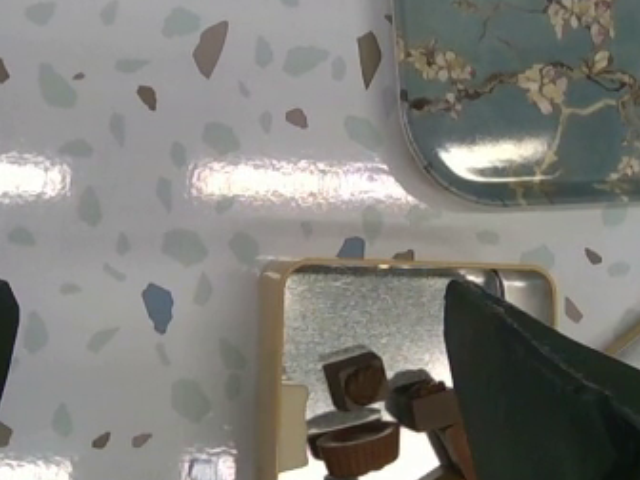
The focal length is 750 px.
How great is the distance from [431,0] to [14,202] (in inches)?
8.27

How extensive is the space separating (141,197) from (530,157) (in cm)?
18.2

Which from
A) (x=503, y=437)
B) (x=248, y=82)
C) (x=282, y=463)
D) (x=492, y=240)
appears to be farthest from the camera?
(x=492, y=240)

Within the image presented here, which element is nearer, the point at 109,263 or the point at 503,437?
the point at 503,437

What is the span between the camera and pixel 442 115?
34.7cm

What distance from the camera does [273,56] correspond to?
13.06 inches

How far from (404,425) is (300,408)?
0.176ft

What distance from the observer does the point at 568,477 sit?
0.308ft

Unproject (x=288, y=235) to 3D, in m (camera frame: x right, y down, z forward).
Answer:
(-0.014, -0.003, 0.333)

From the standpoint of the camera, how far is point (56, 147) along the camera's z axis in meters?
0.308

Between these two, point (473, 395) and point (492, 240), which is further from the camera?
point (492, 240)

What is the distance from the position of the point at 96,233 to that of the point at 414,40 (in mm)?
169

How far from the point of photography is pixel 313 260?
0.303m

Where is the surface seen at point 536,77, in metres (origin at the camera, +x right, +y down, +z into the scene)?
(0.103, -0.078, 0.357)

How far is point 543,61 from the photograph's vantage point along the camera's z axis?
0.358m

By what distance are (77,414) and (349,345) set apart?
0.393 feet

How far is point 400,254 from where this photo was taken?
34.5 cm

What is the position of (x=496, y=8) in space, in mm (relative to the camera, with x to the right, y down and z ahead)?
(84, -111, 353)

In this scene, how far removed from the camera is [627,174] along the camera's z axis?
1.210ft

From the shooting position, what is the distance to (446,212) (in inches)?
13.81

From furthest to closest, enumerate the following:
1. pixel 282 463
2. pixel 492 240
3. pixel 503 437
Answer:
pixel 492 240
pixel 282 463
pixel 503 437

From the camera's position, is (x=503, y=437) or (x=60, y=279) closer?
(x=503, y=437)

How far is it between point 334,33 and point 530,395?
261 millimetres
